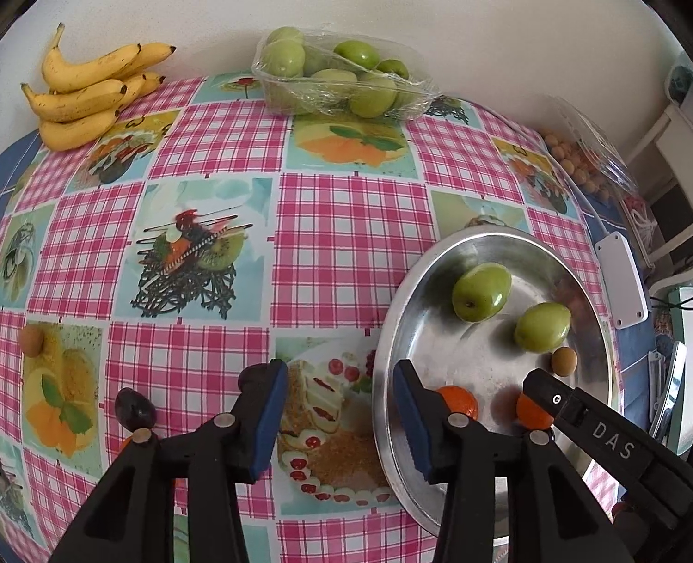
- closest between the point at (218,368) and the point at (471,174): The point at (218,368).
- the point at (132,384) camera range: 0.139 m.
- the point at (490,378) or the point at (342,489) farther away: The point at (490,378).
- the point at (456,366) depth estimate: 0.181 m.
